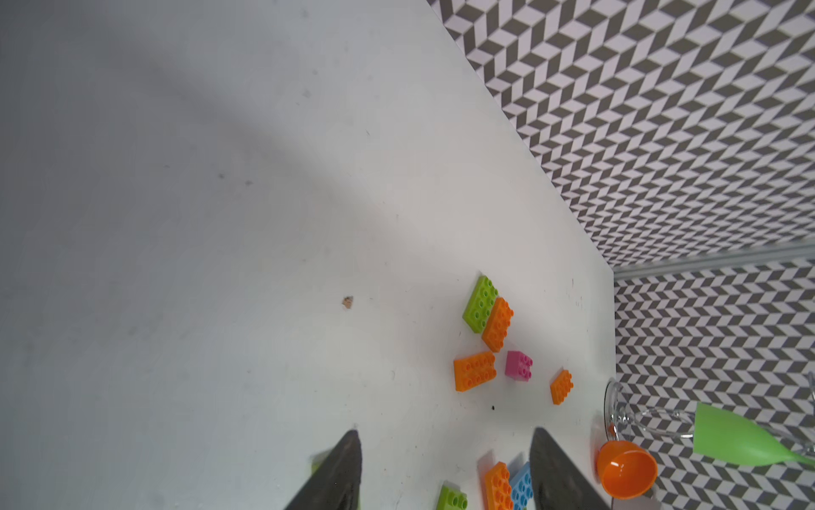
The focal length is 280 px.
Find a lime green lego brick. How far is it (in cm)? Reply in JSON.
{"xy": [485, 294], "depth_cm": 36.0}
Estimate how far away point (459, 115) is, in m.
0.386
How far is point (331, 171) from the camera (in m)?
0.243
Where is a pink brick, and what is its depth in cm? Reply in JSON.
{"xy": [519, 362], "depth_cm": 38.7}
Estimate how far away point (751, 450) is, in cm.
45.5
